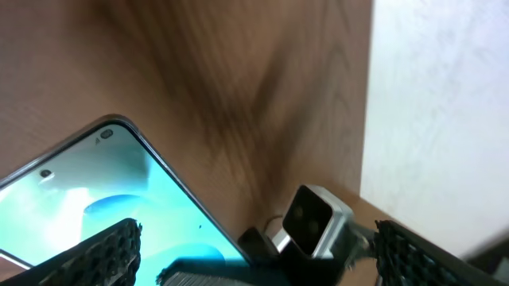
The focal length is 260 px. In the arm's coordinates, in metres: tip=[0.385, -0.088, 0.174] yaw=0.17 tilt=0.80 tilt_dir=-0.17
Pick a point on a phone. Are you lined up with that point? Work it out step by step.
Phone: at (103, 181)
Where the gripper would land if lowered straight down: (90, 76)
Error right in the image ≈ -0.031 m, ignoring height (the point only appears right of the landing spot because of the viewpoint)
Error up in the image ≈ 0.009 m, ignoring height (the point only appears below the landing spot because of the viewpoint)
Image right, in the arm's axes = (cos(yaw), sin(yaw)) = (cos(0.17), sin(0.17)) = (0.986, 0.169)
Image up, in the arm's axes = (-sin(yaw), cos(yaw)) = (-0.169, 0.986)
Move = error right × image right + error up × image up = -0.031 × (0.986, 0.169) + 0.009 × (-0.169, 0.986) = (-0.032, 0.004) m
Target = tip + move = (0.385, -0.088) + (-0.032, 0.004) = (0.353, -0.084) m
Length of the move = √((-0.032)² + 0.004²) = 0.032 m
Lined up (within 0.02 m)? 0.032 ≥ 0.02, so no
